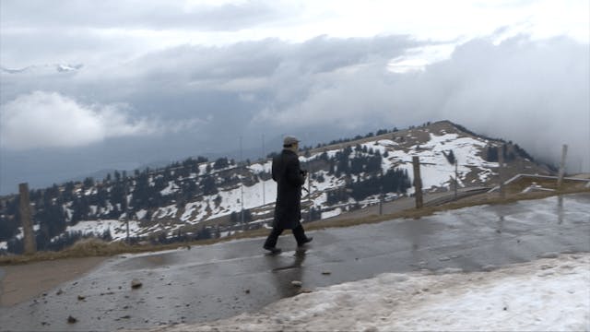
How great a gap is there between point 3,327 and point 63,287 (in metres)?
1.99

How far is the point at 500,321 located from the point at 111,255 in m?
7.90

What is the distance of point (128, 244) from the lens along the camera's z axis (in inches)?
604

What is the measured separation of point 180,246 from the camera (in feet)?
43.6

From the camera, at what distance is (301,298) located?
862 centimetres

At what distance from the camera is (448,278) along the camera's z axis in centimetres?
947

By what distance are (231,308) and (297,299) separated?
0.87 m

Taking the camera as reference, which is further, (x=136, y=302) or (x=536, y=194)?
(x=536, y=194)

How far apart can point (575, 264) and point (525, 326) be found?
3065mm

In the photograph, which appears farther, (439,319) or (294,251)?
(294,251)

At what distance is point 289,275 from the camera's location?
10.2 metres

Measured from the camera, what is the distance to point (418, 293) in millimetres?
8633

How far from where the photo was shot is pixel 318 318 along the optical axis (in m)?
7.74

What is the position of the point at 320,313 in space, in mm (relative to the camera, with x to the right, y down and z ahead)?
(310, 1797, 7949)

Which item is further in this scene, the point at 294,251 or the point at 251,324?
the point at 294,251

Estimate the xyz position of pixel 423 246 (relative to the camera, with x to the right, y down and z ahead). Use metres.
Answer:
(2.38, 1.50, 12.06)

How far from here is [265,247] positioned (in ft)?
40.0

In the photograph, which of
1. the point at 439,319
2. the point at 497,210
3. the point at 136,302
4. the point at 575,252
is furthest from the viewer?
the point at 497,210

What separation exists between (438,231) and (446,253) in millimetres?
2236

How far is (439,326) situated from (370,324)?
78cm

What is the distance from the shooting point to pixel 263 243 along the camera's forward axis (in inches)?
517

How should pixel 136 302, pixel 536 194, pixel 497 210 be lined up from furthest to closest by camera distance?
pixel 536 194
pixel 497 210
pixel 136 302

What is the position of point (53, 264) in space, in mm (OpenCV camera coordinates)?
(-4441, 1802, 11938)
